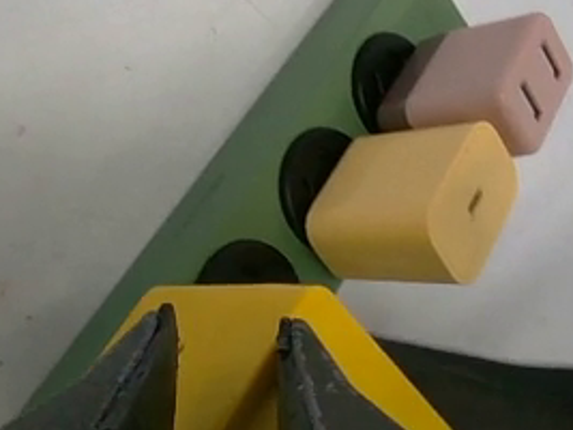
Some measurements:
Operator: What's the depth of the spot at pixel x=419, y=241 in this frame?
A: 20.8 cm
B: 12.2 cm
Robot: A
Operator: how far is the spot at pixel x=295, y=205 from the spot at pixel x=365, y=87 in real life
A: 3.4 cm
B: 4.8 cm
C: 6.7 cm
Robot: B
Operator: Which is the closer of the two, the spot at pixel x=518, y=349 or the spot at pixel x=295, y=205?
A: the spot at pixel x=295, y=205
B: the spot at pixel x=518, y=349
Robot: A
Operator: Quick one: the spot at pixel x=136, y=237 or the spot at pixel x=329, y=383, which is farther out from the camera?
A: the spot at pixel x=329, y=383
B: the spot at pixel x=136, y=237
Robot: B
